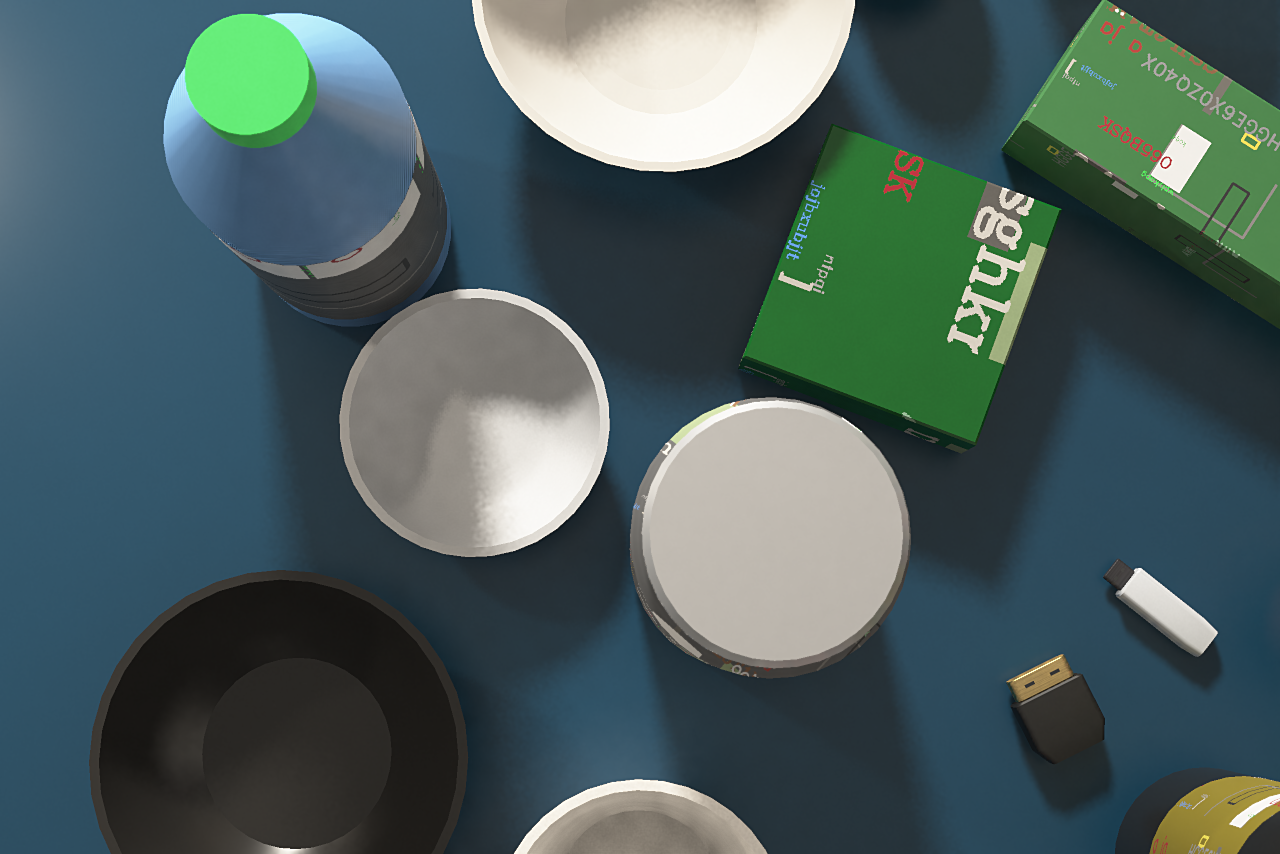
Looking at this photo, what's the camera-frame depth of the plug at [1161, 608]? 62.6 centimetres.
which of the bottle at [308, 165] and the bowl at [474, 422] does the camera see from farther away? The bowl.
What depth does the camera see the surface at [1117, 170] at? 61.1 centimetres.
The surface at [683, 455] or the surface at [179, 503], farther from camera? The surface at [179, 503].
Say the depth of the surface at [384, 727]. 62.4 centimetres.
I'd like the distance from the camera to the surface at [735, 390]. 64.1 centimetres.
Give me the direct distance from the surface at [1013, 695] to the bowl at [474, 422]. 19.7 centimetres.
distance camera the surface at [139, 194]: 64.7 centimetres.
